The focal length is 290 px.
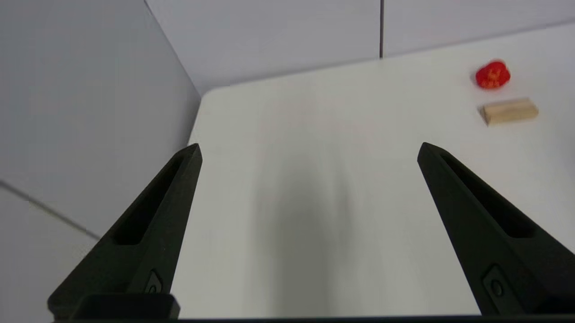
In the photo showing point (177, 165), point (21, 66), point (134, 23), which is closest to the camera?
point (177, 165)

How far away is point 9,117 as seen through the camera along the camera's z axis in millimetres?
244

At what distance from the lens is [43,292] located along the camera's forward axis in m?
0.253

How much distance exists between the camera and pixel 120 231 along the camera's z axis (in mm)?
78

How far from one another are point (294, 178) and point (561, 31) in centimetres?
53.1

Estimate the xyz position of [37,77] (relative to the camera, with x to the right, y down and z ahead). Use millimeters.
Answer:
(-242, -84, 274)

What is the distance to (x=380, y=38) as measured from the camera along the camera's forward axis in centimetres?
53.2

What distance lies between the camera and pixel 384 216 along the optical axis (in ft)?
1.186

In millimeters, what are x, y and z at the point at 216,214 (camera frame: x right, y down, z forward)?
(-109, 71, 420)

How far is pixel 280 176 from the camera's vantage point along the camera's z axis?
43.6cm

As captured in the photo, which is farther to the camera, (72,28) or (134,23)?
(134,23)

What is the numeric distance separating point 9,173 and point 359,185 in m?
0.363

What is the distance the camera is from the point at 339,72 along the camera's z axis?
565 millimetres

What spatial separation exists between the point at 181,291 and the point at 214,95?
0.396 meters

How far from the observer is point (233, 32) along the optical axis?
1.710ft

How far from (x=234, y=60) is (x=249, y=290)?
16.71 inches

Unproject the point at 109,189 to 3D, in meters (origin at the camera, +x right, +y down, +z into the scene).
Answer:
(-0.219, 0.029, 0.346)

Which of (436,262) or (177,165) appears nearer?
(177,165)

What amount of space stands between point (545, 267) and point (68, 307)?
104mm

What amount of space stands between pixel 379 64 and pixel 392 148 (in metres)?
0.213

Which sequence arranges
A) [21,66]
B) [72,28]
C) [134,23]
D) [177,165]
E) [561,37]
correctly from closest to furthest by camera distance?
[177,165] → [21,66] → [72,28] → [134,23] → [561,37]

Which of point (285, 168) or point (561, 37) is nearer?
point (285, 168)

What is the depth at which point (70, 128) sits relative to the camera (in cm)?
30.2
